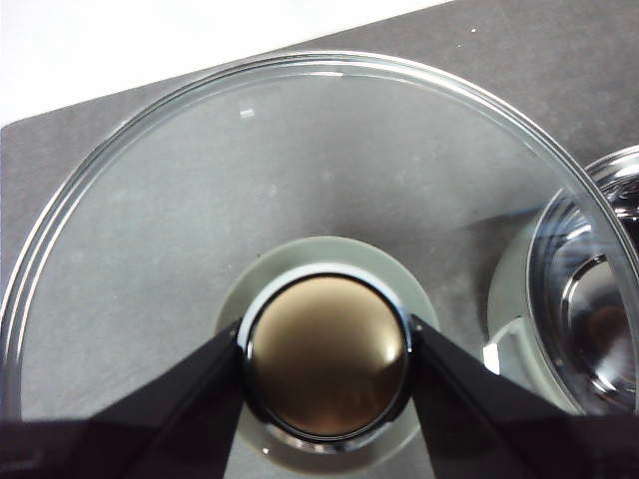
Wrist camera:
how far away is pixel (x=280, y=402) from the open pot at (x=589, y=300)
Roughly is fine. Spell it out. Thirty-six centimetres
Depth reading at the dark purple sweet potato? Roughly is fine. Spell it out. Not in the image
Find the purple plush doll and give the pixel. No purple plush doll in this image
Tell me if pixel (x=149, y=46) is beyond 24 centimetres from the camera. Reply YES or NO. YES
What's the z-distance of pixel (x=618, y=90) from the camera? Roughly is fine. Spell it out. Fifty-one centimetres
